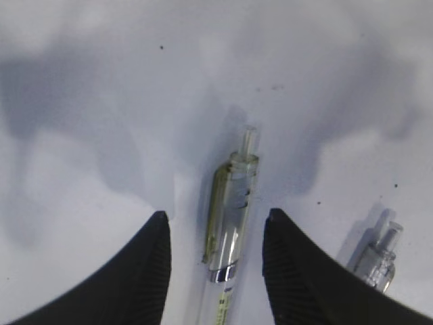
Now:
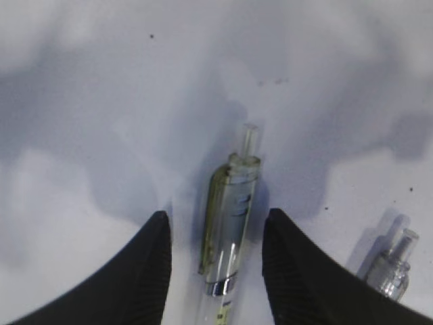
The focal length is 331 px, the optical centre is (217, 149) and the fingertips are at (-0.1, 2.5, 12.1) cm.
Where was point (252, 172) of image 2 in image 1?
[251, 168]
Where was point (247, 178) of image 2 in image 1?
[246, 174]
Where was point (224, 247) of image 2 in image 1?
[226, 237]
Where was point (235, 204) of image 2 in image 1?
[236, 198]
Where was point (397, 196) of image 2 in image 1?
[383, 192]
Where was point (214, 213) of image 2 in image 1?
[217, 207]
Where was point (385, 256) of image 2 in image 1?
[373, 247]
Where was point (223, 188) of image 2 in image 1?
[225, 184]
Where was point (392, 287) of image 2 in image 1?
[380, 275]
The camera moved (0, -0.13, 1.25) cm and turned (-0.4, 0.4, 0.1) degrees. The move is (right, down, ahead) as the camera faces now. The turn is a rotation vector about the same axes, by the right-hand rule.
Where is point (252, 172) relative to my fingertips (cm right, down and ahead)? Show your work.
Same point in image 1: (251, 168)
Lens distortion: small
With the camera's turn undone = (251, 168) rotated by (0.4, -0.4, -0.1) degrees = (249, 166)
Disparity in y = 166 - 172 = -6 px, too small to triangulate
Depth by eye: about 11.1 cm
Right of the camera = (x - centre x) * depth / focal length = (252 - 217) * 11.1 / 331 = 1.2 cm
Down from the camera = (y - centre y) * depth / focal length = (172 - 149) * 11.1 / 331 = 0.8 cm
Offset = (right, down, depth) - fingertips = (1.2, 0.8, 11.1) - (-0.1, 2.5, 12.1) = (1.3, -1.7, -1.0) cm
Between the fingers? no
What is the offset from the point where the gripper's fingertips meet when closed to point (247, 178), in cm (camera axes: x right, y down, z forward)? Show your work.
Same point in image 1: (246, 174)
Lens distortion: small
With the camera's turn undone = (246, 174) rotated by (0.4, -0.4, -0.1) degrees = (244, 172)
Disparity in y = 172 - 178 = -6 px, too small to triangulate
Depth by eye: about 11.0 cm
Right of the camera = (x - centre x) * depth / focal length = (247 - 217) * 11.0 / 331 = 1.0 cm
Down from the camera = (y - centre y) * depth / focal length = (178 - 149) * 11.0 / 331 = 1.0 cm
Offset = (right, down, depth) - fingertips = (1.0, 1.0, 11.0) - (-0.1, 2.5, 12.1) = (1.1, -1.5, -1.1) cm
Between the fingers? no
